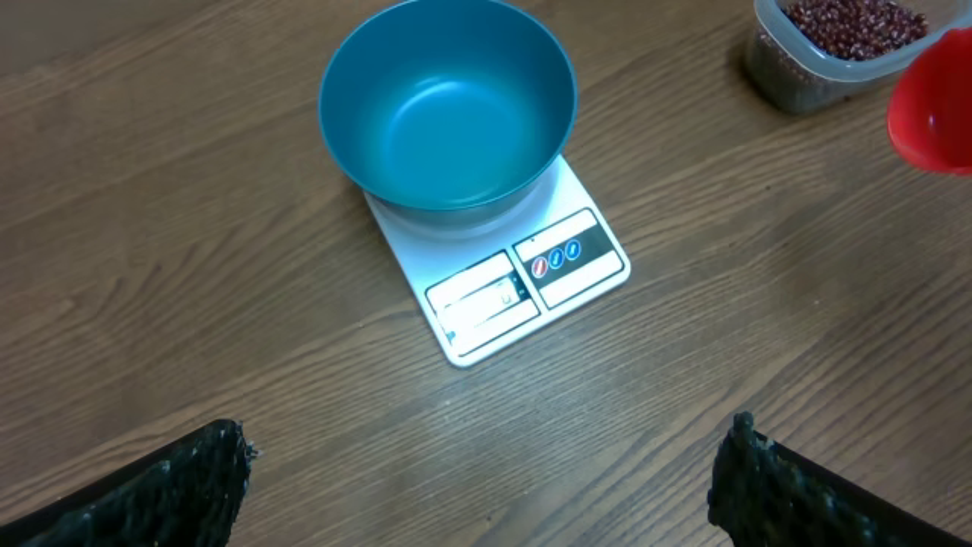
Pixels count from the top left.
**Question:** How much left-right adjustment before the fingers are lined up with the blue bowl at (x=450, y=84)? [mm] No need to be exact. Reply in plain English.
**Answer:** Something like 29mm left.

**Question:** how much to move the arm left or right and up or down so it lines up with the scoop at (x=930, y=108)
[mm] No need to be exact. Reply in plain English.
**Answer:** I'd say 215mm right and 40mm up.

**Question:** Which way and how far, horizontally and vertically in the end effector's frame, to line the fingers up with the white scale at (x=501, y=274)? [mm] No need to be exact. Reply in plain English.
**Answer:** Move the gripper 11mm right and 87mm down.

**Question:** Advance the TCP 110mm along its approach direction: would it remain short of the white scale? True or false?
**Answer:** true

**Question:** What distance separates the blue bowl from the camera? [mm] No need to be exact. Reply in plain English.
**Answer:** That's 390mm.

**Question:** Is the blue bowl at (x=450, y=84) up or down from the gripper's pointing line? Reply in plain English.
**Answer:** Move the gripper up.

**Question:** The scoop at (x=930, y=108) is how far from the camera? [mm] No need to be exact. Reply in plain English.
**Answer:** I'd say 236mm.

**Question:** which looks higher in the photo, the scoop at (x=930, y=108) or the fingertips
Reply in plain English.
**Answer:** In the photo, the scoop at (x=930, y=108) appears higher than the fingertips.

